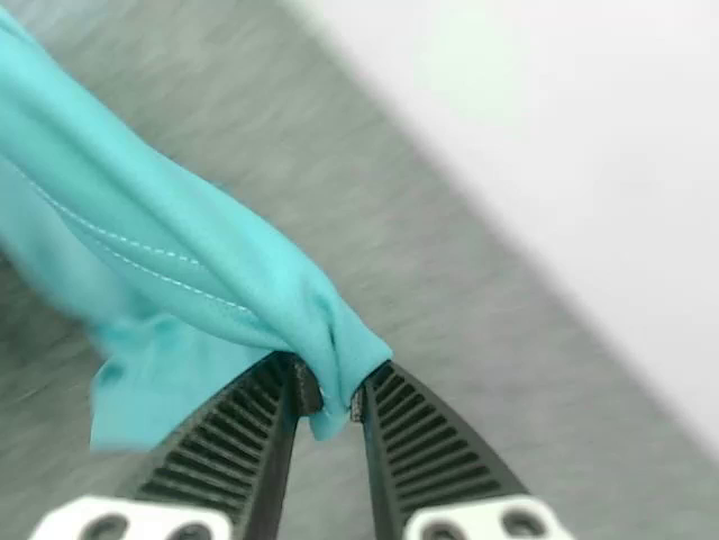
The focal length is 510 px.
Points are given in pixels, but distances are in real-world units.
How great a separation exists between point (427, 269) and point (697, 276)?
0.805 ft

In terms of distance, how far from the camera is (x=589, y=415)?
1.668 ft

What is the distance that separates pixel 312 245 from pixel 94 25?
268mm

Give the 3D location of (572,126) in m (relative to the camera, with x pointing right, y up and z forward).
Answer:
(0.199, 0.129, 0.471)

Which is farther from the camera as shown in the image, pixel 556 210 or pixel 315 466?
pixel 556 210

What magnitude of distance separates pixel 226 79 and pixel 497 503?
0.47 meters

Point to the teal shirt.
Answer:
[170,249]

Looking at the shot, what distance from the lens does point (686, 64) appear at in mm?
393

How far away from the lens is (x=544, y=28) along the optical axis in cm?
44.2

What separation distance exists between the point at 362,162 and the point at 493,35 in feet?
0.54

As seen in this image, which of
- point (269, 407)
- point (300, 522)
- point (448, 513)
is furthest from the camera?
point (300, 522)

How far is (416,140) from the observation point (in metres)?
0.54

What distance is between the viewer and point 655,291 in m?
0.51

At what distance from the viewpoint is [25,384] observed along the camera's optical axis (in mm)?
313

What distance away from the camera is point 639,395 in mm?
551

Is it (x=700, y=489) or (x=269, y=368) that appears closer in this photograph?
(x=269, y=368)

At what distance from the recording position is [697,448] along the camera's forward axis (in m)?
0.56

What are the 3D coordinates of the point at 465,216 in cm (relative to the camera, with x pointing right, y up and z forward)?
(11.5, 5.2, 53.6)
